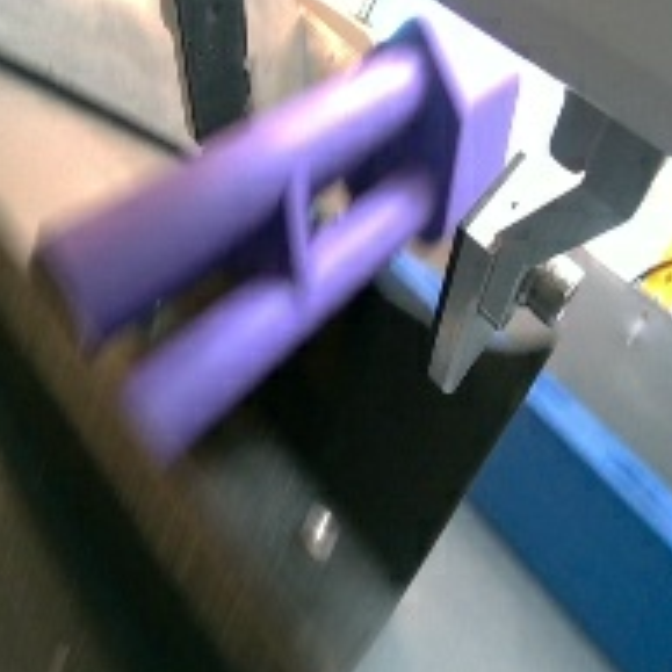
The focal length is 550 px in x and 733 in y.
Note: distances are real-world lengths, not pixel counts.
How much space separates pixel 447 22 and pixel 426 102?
1.8 centimetres

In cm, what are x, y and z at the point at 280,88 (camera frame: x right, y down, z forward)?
(-6.0, -19.9, 57.6)

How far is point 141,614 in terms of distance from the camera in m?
0.097

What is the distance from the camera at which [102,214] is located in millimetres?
95

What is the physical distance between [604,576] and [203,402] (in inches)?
8.34

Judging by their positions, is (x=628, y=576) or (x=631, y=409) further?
(x=631, y=409)

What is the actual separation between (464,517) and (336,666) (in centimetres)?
15.7

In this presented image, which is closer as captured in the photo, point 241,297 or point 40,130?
point 241,297

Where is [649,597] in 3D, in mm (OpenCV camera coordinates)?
(133, 83, 240)

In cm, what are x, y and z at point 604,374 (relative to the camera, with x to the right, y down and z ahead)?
(25.3, 2.7, 53.1)

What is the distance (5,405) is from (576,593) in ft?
0.788

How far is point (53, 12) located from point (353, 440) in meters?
0.283

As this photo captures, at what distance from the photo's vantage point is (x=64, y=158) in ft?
0.809

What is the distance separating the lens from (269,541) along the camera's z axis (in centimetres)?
13.2

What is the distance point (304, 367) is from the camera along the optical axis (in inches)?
6.61

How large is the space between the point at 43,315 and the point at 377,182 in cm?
11.7

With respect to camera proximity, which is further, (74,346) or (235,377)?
(235,377)

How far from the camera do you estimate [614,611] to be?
0.246 m

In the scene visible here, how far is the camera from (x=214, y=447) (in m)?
0.144

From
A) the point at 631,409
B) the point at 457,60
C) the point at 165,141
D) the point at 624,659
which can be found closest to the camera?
the point at 457,60

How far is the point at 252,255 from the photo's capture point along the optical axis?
12.7 centimetres

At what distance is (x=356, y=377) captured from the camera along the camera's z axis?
0.530 feet

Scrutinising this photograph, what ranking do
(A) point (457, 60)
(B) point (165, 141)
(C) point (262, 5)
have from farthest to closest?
(C) point (262, 5), (B) point (165, 141), (A) point (457, 60)
